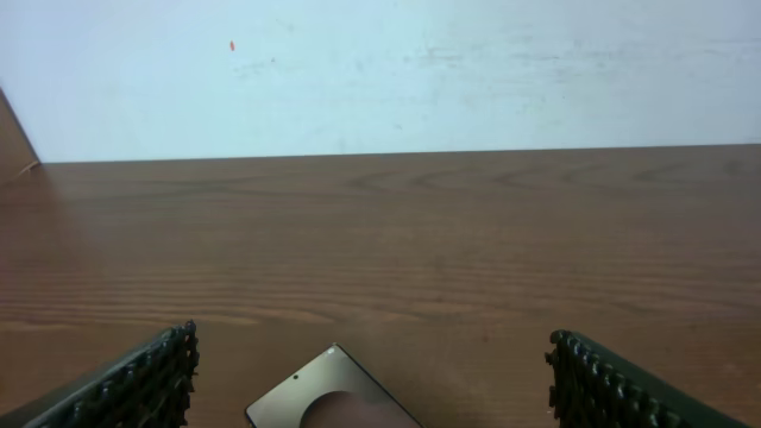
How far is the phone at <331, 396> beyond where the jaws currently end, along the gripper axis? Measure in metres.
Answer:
The phone at <331, 396> is 0.102 metres ahead.
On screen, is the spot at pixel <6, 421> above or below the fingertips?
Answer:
In the shot, the spot at pixel <6, 421> is below the fingertips.
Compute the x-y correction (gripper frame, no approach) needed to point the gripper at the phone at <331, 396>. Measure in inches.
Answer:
Go 1.3 inches to the left and 5.7 inches down.
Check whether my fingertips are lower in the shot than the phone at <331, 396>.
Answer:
No.
